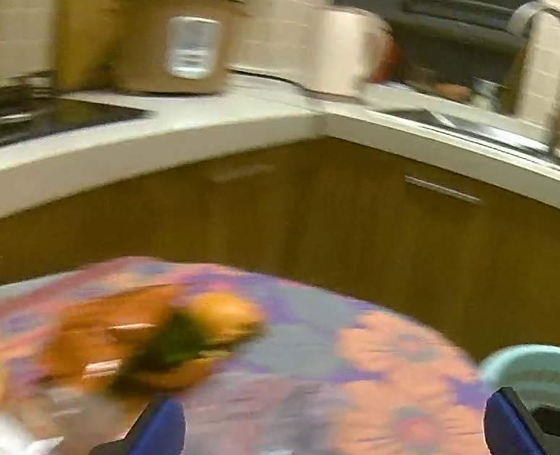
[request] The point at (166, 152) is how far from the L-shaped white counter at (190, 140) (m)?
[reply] 0.045m.
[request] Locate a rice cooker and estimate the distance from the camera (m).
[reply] (176, 40), 0.808m
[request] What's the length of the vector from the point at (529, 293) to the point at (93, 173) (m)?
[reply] 0.755m.
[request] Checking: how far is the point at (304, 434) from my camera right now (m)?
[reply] 0.267m.
